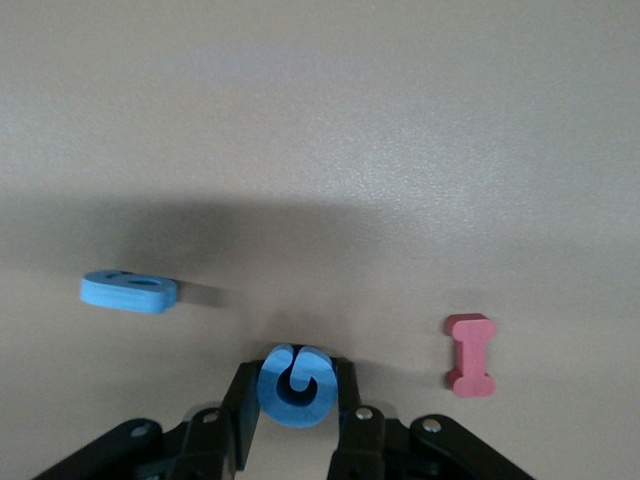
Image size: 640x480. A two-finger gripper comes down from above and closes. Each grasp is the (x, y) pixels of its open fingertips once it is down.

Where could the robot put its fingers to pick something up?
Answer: [[132, 325], [142, 246]]

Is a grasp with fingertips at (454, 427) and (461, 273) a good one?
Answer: Yes

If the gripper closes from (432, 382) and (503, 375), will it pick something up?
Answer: Yes

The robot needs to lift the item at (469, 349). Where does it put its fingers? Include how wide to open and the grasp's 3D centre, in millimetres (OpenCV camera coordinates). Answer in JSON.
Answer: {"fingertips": [[436, 416], [501, 285]], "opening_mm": 60, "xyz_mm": [60, 45, 157]}

